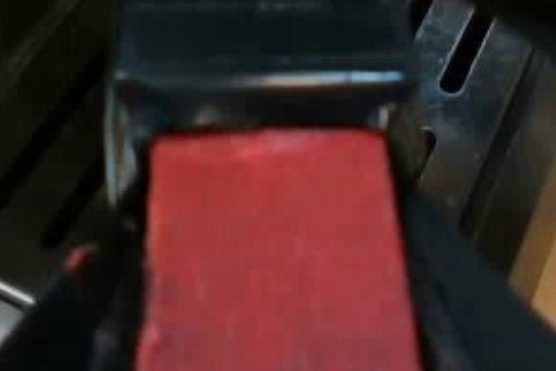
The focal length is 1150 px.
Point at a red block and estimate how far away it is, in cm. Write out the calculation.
Pixel: (278, 333)
Edges: (149, 291), (408, 291)
Size in pixels = 408 - 149 = 259 px
Physical size: about 1.9 cm
Distance from the camera = focal length * physical size / size in pixels = 1150 * 1.9 / 259 = 8.4 cm
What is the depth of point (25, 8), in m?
0.278
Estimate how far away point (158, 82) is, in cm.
9.2
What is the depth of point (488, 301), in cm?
9.1
